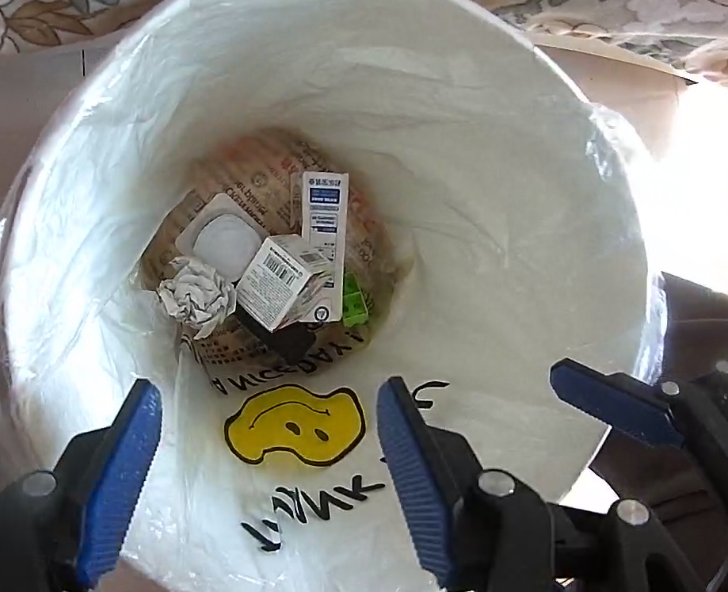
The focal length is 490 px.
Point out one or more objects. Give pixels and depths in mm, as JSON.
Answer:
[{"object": "white round plastic-lined bin", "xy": [466, 78], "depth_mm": 175}]

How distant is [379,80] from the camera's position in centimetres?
20.7

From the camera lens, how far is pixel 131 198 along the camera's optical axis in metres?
0.205

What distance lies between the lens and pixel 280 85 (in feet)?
0.735

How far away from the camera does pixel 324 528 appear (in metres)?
0.229

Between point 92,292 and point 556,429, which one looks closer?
point 92,292

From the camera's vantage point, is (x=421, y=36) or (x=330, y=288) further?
(x=330, y=288)

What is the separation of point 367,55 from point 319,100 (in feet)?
0.266

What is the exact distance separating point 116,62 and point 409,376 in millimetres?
259

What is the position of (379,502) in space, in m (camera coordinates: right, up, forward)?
(0.012, -0.112, 0.248)

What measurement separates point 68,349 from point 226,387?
210mm

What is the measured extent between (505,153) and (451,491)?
0.547ft

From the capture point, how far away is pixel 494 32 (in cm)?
14.6

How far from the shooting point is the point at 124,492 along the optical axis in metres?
0.086

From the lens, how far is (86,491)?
0.071 m

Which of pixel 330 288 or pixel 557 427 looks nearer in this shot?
pixel 557 427

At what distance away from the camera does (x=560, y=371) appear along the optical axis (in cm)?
17.3

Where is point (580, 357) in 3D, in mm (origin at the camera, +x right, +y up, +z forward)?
(107, -30, 220)
